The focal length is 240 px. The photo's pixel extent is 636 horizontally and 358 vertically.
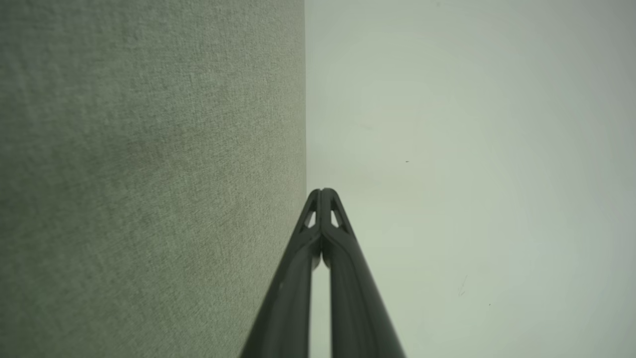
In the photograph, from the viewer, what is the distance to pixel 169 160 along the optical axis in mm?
121

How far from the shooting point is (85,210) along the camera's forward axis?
0.09 m

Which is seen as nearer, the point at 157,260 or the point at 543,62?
the point at 157,260

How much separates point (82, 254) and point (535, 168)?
1.867ft

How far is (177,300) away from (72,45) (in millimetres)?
132

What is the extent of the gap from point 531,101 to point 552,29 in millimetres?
116

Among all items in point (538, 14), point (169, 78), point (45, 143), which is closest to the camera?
point (45, 143)

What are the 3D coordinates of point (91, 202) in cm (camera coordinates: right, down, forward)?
(-8.4, 1.0, 8.9)

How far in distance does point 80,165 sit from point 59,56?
0.04 m

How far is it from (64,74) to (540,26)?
55.7 centimetres

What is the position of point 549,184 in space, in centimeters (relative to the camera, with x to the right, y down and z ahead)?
(41.5, 1.8, 41.4)

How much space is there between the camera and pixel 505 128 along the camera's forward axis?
400 millimetres

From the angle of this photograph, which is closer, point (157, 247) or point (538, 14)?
point (157, 247)

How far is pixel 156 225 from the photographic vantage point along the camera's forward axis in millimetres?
120

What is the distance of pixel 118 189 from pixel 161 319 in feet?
0.26

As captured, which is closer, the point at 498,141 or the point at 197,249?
the point at 197,249

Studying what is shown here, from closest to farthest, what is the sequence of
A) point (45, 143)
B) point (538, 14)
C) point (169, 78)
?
1. point (45, 143)
2. point (169, 78)
3. point (538, 14)

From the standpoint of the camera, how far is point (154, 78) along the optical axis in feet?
0.35

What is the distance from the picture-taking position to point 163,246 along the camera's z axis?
12.5 centimetres

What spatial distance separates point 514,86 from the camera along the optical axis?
382 millimetres

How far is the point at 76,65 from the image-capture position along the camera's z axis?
7.6cm

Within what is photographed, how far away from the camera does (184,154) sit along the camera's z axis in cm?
13.0

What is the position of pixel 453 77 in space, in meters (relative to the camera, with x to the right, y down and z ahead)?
(0.232, -0.163, 0.402)
